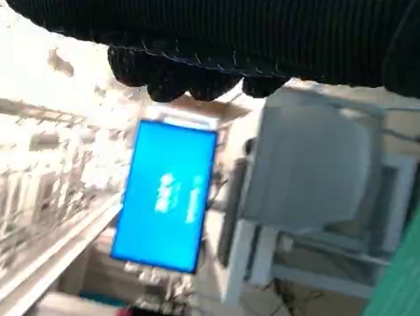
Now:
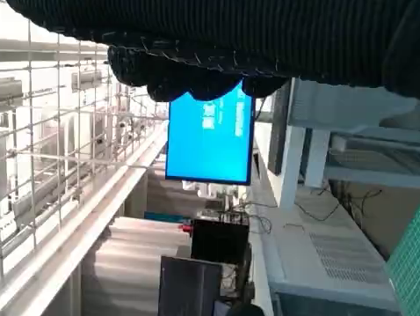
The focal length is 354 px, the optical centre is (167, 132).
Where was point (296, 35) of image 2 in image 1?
on the gripper
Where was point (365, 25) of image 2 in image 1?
on the gripper
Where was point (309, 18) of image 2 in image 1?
on the gripper
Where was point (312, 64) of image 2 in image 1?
on the gripper
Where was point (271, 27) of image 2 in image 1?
on the gripper
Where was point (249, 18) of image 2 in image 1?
on the gripper
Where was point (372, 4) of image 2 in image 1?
on the gripper
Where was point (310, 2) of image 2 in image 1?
on the gripper
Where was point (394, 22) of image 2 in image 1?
on the gripper
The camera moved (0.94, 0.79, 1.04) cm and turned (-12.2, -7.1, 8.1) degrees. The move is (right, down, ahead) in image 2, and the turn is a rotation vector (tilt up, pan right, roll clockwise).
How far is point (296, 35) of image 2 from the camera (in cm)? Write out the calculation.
Same point in image 1: it moves with the camera, so can't triangulate
Depth by eye ≈ 5.4 cm
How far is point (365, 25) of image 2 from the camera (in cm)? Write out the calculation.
Same point in image 1: it moves with the camera, so can't triangulate
Depth by eye ≈ 5.0 cm
